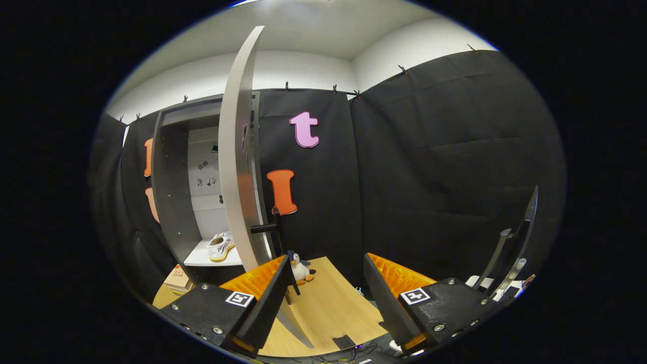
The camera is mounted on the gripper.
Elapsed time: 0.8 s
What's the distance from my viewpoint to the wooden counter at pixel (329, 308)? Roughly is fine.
54 centimetres
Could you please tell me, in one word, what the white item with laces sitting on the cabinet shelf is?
Shoe
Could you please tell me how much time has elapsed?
0.8 s
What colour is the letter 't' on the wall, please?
The letter 't' is pink.
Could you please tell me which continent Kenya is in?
Africa
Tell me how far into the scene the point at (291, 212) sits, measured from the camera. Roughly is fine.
110 centimetres
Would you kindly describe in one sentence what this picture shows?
A fisheye view shows a gripper with orange fingers in front of an open grey cabinet holding a shoe, with a penguin toy on a wooden surface and letters on black curtains behind.
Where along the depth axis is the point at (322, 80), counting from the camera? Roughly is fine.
113 centimetres
